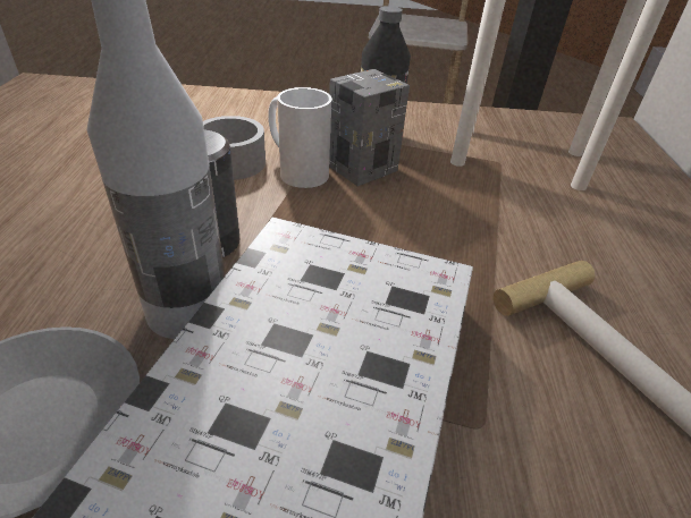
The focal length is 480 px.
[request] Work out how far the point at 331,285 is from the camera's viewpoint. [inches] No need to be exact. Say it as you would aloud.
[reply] Sixteen inches
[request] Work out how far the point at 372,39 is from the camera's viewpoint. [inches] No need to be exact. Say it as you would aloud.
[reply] Twenty-five inches
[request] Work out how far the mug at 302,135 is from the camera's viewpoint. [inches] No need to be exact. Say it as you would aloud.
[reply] Twenty-three inches
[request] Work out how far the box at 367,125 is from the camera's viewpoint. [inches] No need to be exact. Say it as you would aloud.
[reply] Twenty-three inches
